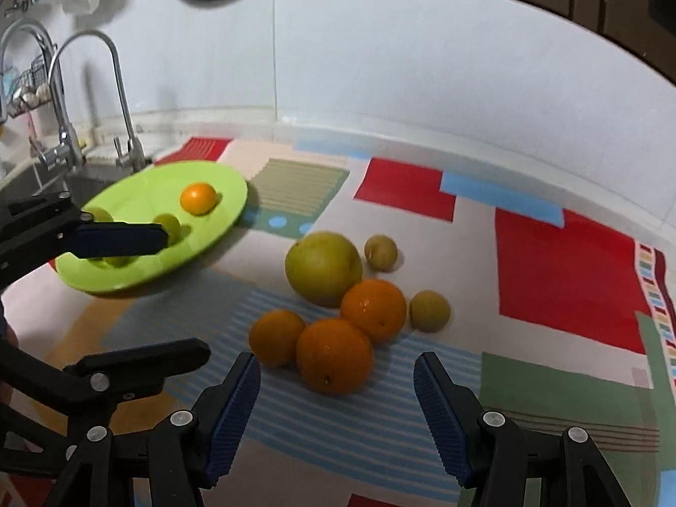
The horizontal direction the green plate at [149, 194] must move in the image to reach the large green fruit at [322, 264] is right.
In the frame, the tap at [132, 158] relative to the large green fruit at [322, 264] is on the left.
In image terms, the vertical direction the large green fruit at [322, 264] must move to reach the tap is up.
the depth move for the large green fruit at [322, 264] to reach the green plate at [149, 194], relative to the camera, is farther
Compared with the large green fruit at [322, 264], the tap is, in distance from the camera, farther.
